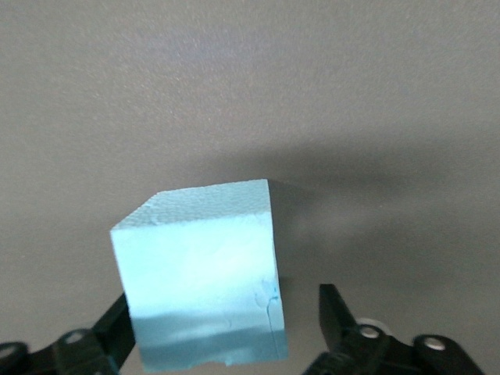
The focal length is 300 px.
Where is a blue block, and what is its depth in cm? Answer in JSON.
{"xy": [195, 249], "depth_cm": 10.5}
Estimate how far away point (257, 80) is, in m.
0.149
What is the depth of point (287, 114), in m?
0.152
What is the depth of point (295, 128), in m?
0.154
